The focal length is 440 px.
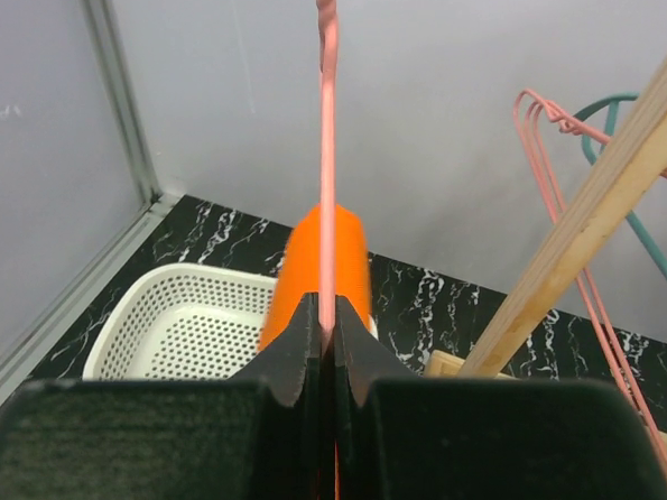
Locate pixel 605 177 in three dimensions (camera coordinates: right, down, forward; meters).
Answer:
(0.157, -0.042, 0.251)

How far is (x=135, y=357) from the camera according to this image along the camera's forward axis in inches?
24.44

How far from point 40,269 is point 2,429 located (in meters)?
0.78

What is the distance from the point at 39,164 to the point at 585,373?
2.900 ft

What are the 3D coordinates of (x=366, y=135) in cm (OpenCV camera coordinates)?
(4.8, -16.8, 64.2)

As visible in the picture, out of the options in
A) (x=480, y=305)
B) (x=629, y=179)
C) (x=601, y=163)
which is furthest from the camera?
(x=480, y=305)

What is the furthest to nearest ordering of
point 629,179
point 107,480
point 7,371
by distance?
point 7,371
point 629,179
point 107,480

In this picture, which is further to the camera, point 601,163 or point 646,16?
point 646,16

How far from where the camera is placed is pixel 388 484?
32 millimetres

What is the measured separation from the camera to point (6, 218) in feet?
1.95

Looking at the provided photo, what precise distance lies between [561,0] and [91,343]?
741mm

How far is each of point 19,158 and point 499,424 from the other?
2.360 ft

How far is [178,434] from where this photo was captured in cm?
3.1

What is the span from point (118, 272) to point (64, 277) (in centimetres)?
9.6

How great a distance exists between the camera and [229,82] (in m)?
0.65

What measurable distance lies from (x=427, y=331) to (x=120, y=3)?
0.67m

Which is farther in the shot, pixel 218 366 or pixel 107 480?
pixel 218 366

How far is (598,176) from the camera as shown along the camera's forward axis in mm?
265

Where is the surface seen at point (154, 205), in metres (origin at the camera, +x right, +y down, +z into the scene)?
(-0.358, -0.089, 0.872)

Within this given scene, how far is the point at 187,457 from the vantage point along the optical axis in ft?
0.10

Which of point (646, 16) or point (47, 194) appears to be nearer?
point (646, 16)

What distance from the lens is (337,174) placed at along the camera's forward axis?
0.71m

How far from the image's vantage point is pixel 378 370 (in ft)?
0.28
